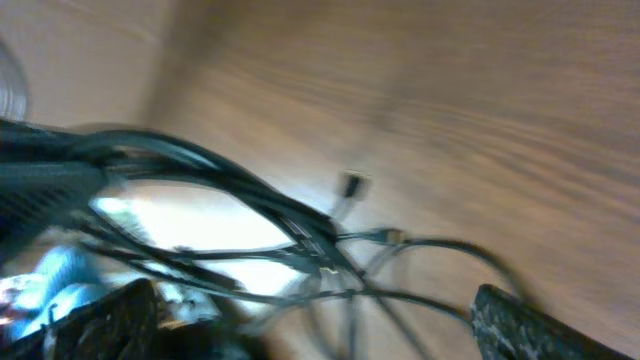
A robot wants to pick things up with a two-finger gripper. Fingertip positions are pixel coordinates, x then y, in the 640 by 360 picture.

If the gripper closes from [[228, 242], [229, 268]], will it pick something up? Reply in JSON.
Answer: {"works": true}

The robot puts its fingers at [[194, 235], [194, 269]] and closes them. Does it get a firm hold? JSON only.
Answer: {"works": false, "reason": "off_balance"}

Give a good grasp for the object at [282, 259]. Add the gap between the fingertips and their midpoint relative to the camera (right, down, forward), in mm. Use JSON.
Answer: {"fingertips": [[236, 245], [236, 267]], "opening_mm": 31, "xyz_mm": [-119, 112, 475]}

